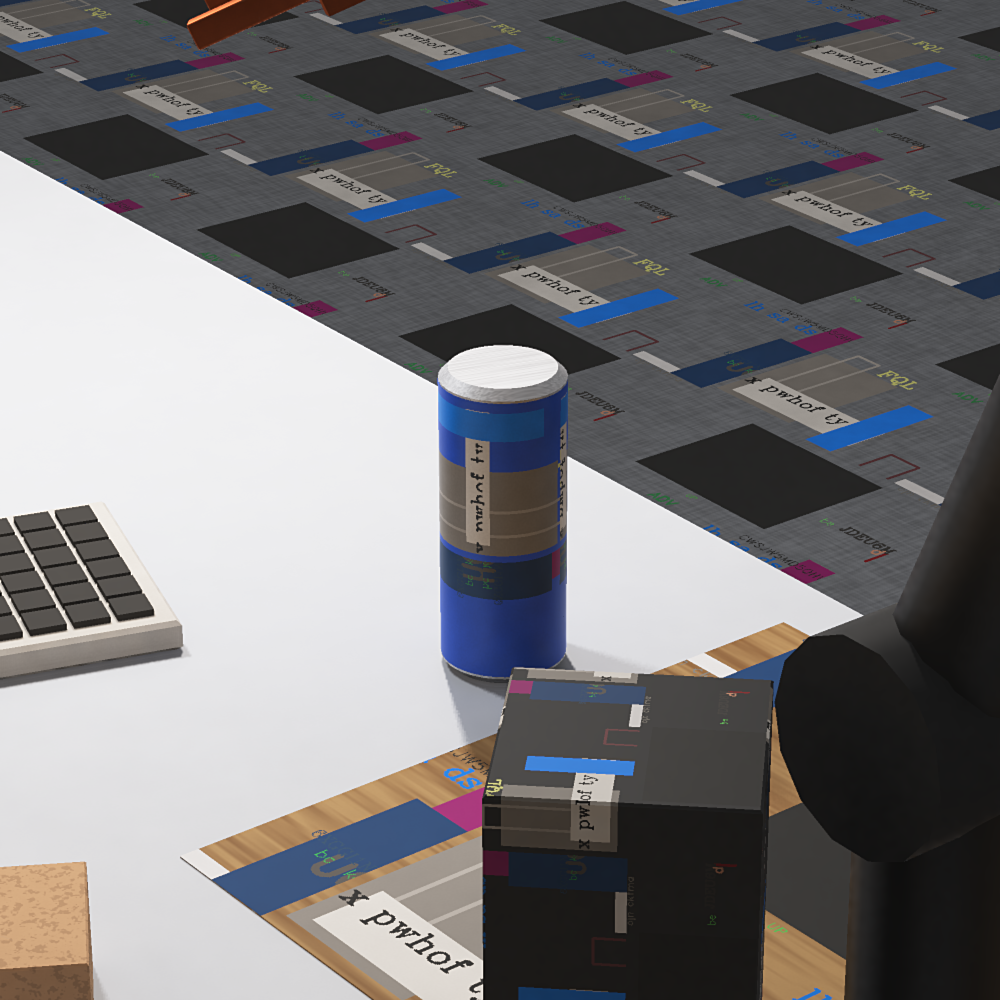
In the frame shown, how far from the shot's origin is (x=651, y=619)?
146.7 centimetres

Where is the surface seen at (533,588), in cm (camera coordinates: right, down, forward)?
(1.4, 3.6, 139.5)

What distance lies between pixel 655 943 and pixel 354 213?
118.24 inches

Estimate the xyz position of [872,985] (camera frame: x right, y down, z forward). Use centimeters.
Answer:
(11.1, 14.5, 100.8)

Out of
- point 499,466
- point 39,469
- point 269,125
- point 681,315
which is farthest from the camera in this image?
point 269,125

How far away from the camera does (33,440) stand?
1.639 m

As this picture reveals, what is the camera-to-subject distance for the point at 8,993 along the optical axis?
1.145 meters

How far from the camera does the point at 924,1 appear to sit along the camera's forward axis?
4625 mm

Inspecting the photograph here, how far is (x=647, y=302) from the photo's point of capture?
3.633 metres

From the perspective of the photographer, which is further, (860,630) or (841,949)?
(841,949)

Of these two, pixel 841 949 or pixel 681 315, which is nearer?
pixel 841 949

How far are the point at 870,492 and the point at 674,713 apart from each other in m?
2.272

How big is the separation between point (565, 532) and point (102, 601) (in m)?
0.206

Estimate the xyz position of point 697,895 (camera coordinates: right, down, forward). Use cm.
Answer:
(5.3, 10.6, 91.2)

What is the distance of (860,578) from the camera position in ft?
9.955

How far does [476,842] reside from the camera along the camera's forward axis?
129.7cm

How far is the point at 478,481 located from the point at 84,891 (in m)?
0.273

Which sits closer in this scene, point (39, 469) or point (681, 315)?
point (39, 469)

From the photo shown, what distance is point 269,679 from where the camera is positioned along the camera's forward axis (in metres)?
1.418

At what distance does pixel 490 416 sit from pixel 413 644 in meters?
0.134

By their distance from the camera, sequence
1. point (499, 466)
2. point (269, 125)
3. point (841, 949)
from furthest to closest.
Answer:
1. point (269, 125)
2. point (499, 466)
3. point (841, 949)

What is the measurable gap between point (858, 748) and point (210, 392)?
777 mm

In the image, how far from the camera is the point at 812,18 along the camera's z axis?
179.35 inches
